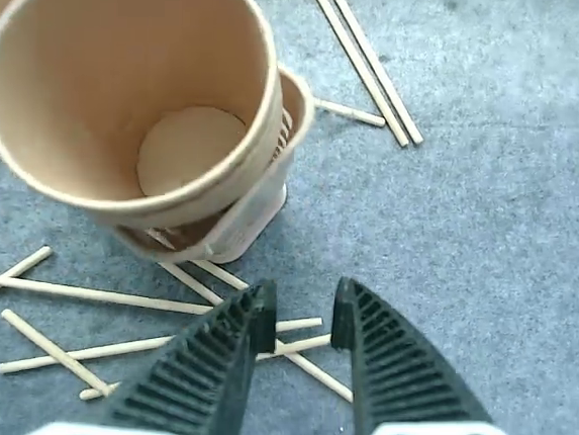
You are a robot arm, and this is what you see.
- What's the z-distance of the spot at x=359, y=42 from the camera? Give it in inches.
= 12.5
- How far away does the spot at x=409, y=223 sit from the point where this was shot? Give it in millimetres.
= 302
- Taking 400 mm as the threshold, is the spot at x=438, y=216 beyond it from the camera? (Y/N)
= N
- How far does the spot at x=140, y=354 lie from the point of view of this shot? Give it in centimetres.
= 28.3
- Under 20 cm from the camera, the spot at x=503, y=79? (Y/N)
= N
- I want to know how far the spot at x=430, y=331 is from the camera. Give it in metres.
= 0.294
